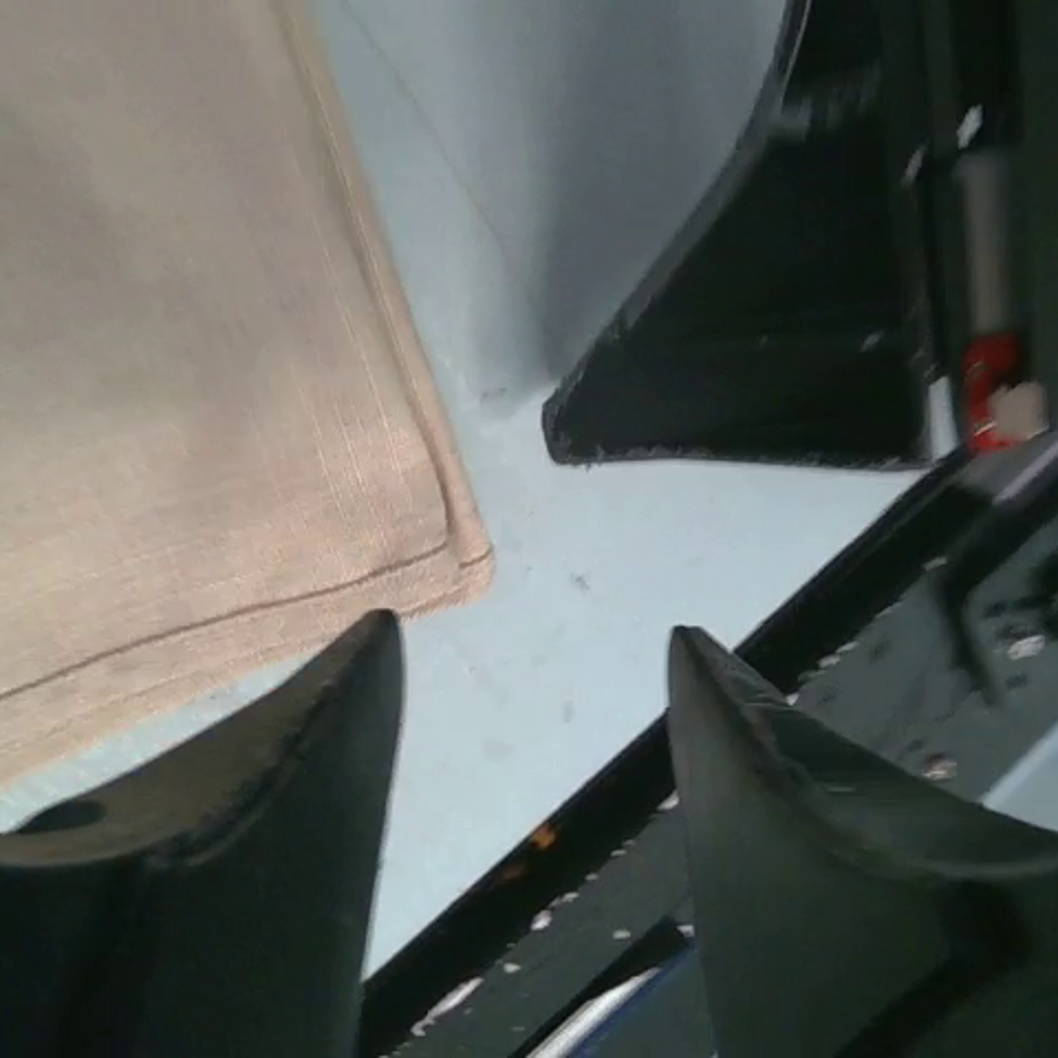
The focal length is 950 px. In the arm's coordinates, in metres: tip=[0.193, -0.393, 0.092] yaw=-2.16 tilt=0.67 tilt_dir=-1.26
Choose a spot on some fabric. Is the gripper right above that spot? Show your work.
Fabric: at (29, 468)
Going straight down, the gripper lands at: (376, 498)
Gap right in the image ~ -0.069 m
Gap up in the image ~ 0.017 m
Image right, in the arm's axes = (cos(yaw), sin(yaw)) = (cos(-2.16), sin(-2.16)) = (-0.556, -0.831)
Image up, in the arm's axes = (-sin(yaw), cos(yaw)) = (0.831, -0.556)
Move = gap right * image right + gap up * image up = -0.069 * (-0.556, -0.831) + 0.017 * (0.831, -0.556) = (0.052, 0.048) m
Goal = tip + move = (0.193, -0.393) + (0.052, 0.048) = (0.245, -0.345) m
Distance to move = sqrt(0.052**2 + 0.048**2) = 0.071 m
Lined up (within 0.02 m)? 0.071 >= 0.02, so no
